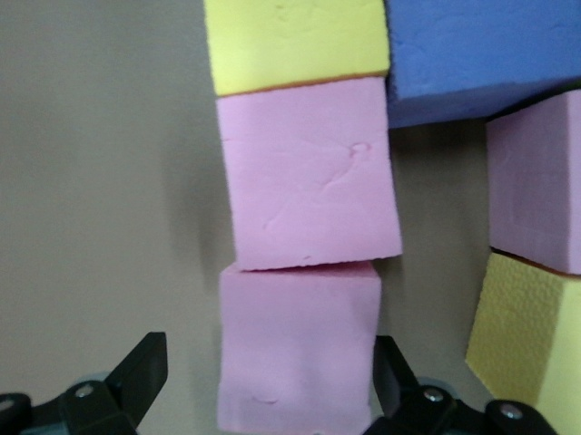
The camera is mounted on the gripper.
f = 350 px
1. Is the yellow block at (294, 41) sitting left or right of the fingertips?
Right
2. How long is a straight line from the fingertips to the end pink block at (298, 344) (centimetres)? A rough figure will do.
Approximately 4 cm
